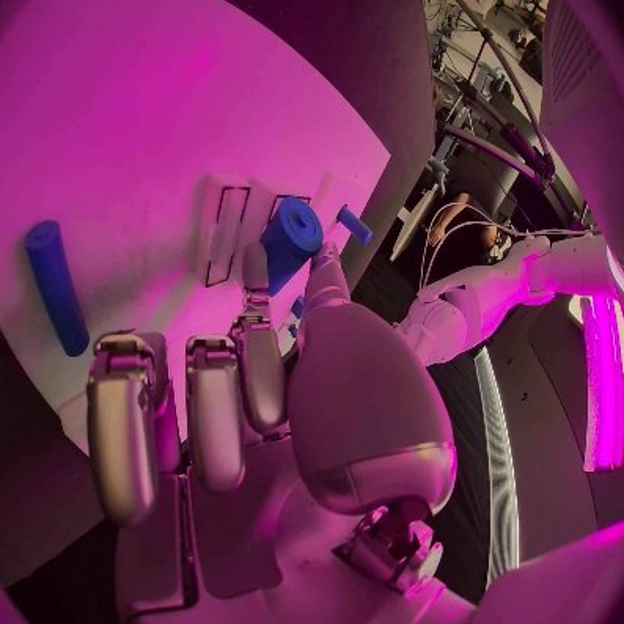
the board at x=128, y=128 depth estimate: 48 millimeters
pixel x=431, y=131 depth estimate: 389 millimeters
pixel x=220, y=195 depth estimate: 94 millimeters
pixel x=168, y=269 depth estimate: 102 millimeters
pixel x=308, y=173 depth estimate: 156 millimeters
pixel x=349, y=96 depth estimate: 137 millimeters
